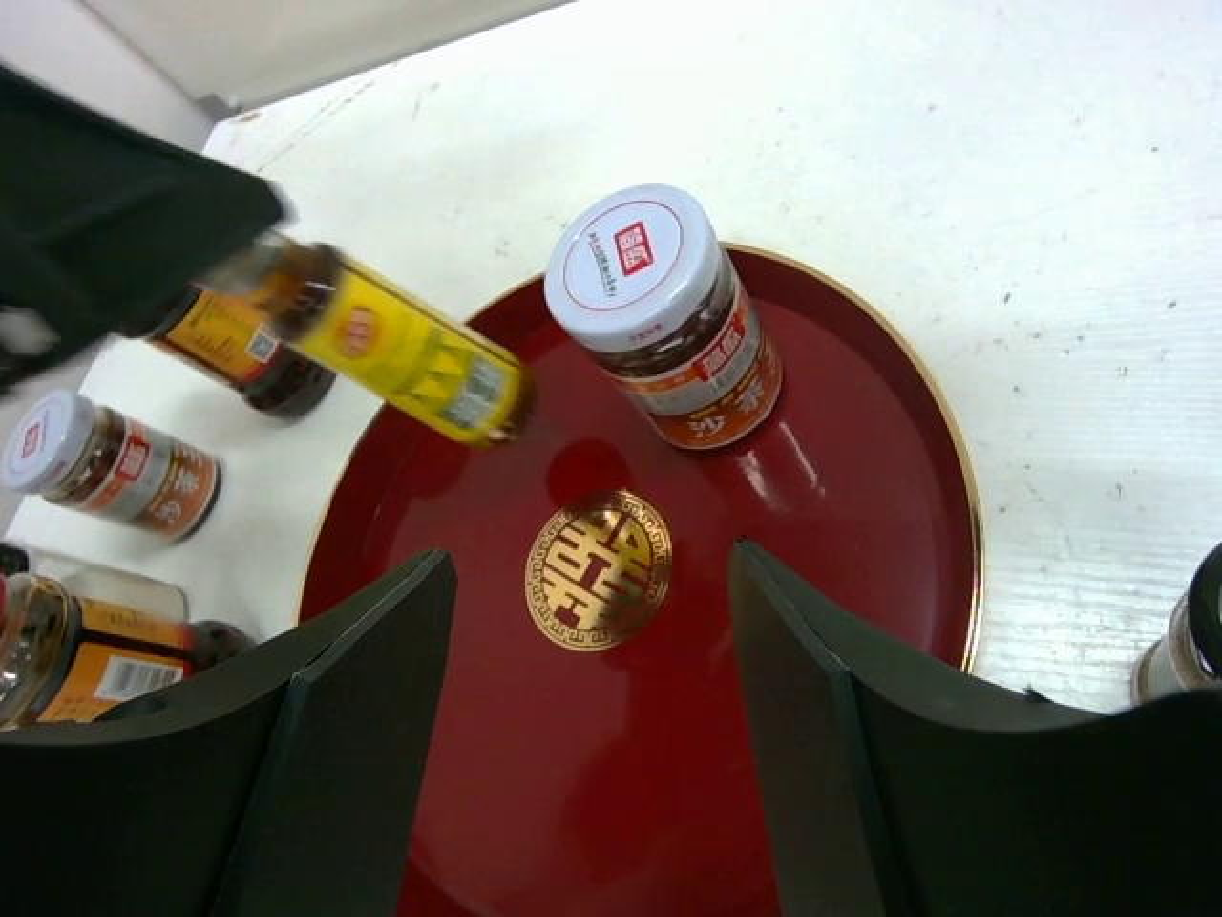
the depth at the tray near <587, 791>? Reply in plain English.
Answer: Maybe 0.286 meters.
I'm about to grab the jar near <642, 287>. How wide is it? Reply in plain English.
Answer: About 0.057 meters.
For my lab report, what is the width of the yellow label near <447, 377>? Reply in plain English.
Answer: Something like 0.036 meters.
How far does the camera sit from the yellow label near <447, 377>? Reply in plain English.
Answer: Roughly 0.272 meters from the viewpoint.
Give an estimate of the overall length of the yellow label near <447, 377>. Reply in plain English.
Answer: 0.076 meters end to end.
